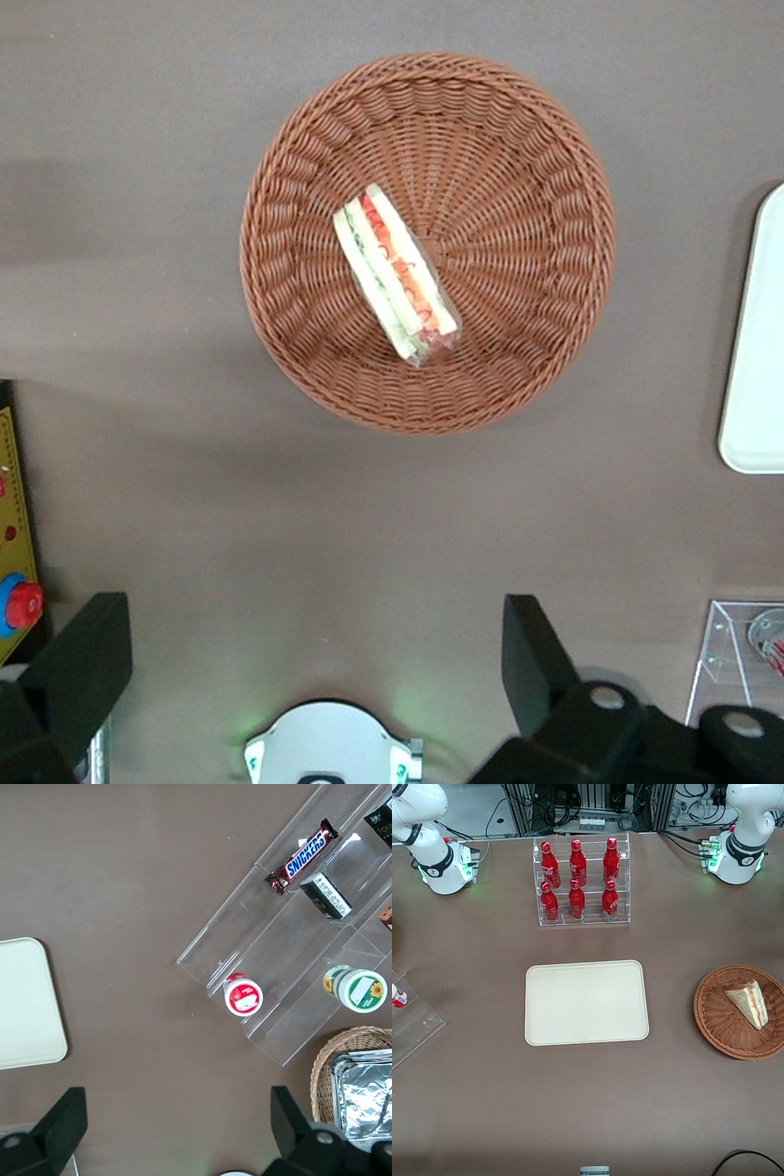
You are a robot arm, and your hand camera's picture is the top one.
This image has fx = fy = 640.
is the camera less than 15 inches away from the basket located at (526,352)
No

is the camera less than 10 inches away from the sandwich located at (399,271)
No

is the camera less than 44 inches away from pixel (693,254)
Yes

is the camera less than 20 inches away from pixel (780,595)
No

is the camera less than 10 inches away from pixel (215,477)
No

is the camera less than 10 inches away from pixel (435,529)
No

